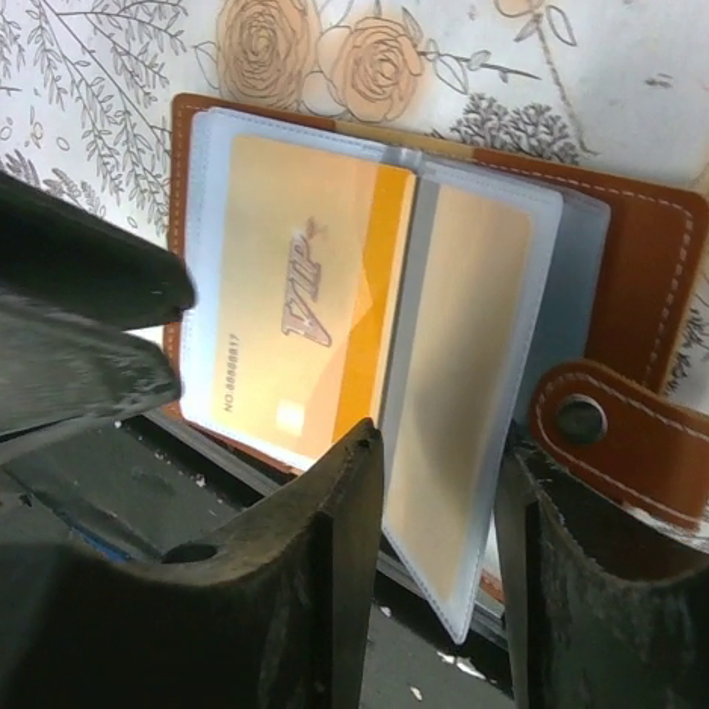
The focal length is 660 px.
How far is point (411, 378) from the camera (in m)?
0.162
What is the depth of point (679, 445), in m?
0.122
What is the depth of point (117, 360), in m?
0.116
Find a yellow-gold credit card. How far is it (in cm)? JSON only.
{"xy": [315, 203], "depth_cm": 17.0}
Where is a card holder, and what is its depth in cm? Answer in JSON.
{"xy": [644, 448], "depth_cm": 12.5}
